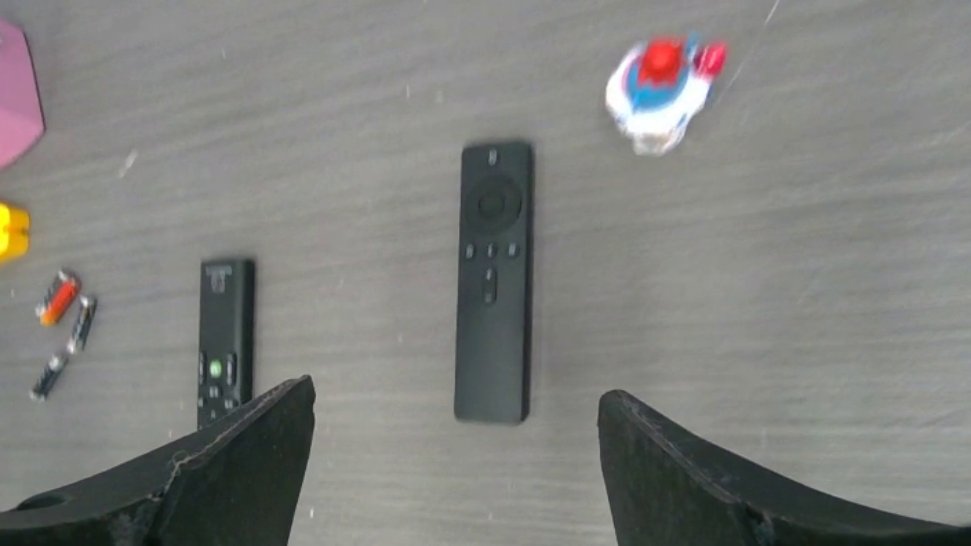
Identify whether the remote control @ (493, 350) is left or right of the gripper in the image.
Right, as far as I can tell.
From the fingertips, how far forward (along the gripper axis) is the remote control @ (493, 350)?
Estimated 109 millimetres.
